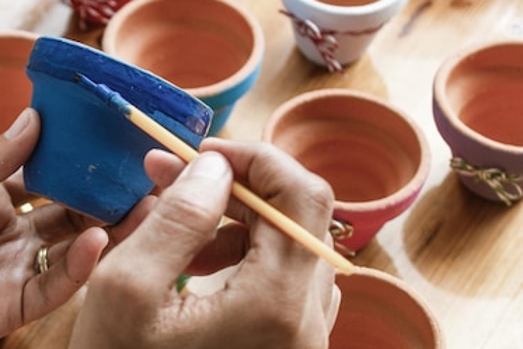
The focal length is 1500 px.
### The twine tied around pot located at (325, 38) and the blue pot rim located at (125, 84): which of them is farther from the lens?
That would be the twine tied around pot.

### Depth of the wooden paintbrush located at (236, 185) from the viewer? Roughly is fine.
58 cm.

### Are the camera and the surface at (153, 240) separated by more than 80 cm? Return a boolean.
False

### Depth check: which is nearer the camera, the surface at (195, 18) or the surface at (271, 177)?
The surface at (271, 177), it seems.

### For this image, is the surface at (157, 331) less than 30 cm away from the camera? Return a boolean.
False

